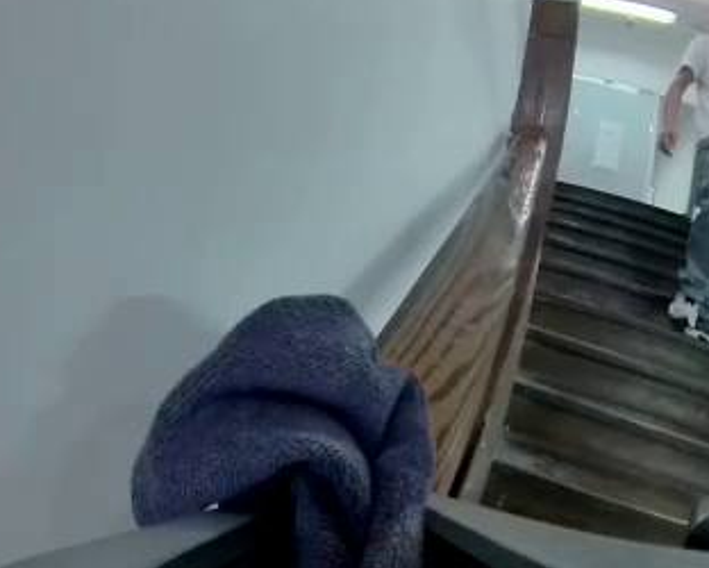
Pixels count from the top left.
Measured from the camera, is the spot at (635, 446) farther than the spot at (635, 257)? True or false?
false
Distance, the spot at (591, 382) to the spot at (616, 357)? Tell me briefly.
Looks like 14 cm.
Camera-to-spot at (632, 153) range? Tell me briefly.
Looks like 360 cm.
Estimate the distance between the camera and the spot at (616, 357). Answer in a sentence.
I'd say 104 cm.
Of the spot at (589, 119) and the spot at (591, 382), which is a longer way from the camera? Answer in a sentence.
It would be the spot at (589, 119).
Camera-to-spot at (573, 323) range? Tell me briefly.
Around 125 cm.
